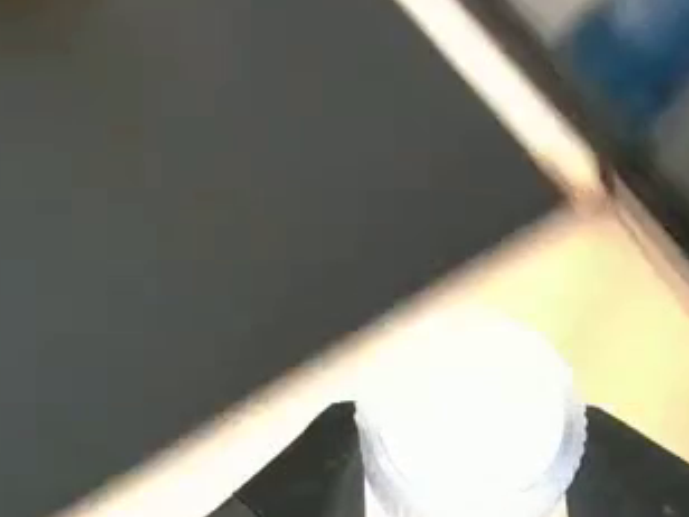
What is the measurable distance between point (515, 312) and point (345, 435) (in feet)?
0.328

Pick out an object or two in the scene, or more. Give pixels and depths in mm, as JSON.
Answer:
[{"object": "white bottle", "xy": [466, 464], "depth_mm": 89}]

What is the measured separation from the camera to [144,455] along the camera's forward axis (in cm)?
21.4

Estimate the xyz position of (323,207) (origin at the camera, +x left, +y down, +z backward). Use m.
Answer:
(0.007, -0.017, -0.246)

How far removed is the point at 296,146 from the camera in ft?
0.835

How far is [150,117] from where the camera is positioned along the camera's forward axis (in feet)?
0.846

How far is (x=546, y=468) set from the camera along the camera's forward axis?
0.291 ft

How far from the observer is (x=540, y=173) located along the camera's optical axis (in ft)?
0.823

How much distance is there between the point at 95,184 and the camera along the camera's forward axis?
24.8 centimetres

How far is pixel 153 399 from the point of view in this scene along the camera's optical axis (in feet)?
0.724

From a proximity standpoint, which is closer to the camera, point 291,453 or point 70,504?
point 291,453

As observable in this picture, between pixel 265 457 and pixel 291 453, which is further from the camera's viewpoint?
pixel 265 457

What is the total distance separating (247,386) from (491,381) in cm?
13.8

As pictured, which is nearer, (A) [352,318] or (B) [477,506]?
(B) [477,506]

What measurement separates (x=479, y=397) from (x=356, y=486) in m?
0.020

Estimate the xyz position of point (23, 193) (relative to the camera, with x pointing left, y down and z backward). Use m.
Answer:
(0.104, -0.021, -0.246)

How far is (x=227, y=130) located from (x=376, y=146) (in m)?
0.052

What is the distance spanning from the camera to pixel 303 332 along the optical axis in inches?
9.02
